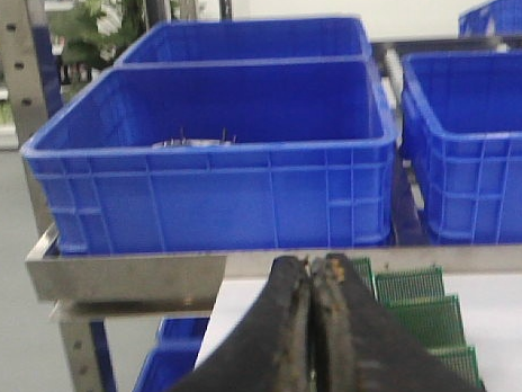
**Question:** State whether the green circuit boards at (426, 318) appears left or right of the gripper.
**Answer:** right

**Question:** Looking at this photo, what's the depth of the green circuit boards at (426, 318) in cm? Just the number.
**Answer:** 44.6

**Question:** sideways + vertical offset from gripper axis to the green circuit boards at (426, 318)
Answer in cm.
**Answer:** 9.9 right, 19.8 down

